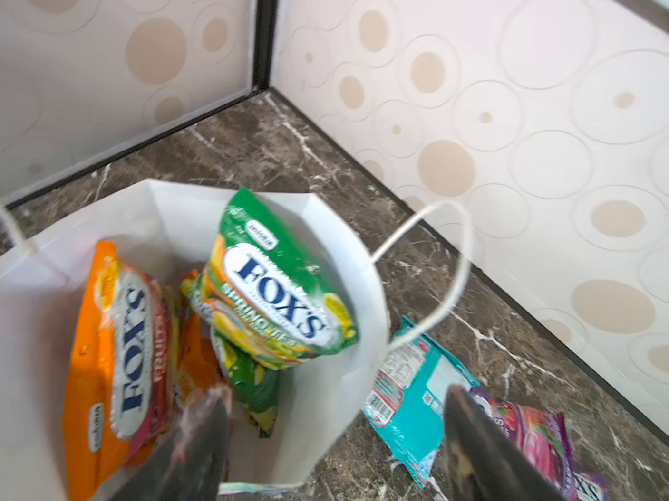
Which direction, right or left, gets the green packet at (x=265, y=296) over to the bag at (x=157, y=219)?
left
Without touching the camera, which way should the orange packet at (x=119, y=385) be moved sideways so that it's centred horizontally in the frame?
right
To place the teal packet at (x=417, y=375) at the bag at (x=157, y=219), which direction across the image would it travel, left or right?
left
